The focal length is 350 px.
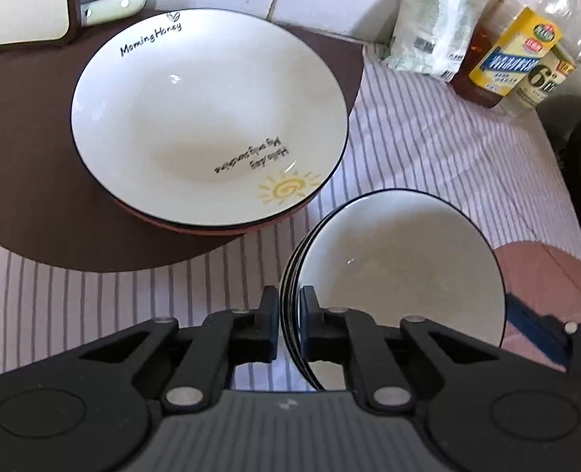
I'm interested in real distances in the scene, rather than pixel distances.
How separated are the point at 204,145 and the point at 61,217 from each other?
0.113m

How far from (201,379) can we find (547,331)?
19.2 centimetres

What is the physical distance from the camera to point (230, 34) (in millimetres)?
256

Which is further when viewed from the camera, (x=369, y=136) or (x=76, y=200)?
(x=369, y=136)

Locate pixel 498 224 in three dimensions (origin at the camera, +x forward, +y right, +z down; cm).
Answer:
(32.3, 21.5, -0.9)

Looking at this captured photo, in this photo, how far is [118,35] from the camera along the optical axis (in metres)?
0.215

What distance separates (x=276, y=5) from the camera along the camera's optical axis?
1.053 feet

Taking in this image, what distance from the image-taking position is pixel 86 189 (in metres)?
0.216

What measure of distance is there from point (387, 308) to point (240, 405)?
0.494ft

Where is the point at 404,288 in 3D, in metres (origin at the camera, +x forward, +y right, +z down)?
(0.195, 0.065, 0.030)

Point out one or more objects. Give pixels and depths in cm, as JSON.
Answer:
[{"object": "white bag", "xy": [428, 19], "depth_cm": 30.3}]

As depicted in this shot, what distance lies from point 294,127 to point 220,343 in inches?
7.94

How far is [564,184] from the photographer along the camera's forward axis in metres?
0.406

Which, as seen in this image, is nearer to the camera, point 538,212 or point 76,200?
point 76,200

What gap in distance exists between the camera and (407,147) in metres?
0.320

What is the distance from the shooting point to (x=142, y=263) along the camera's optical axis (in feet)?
0.692

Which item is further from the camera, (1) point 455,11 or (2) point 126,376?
(1) point 455,11

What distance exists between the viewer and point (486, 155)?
1.177 feet
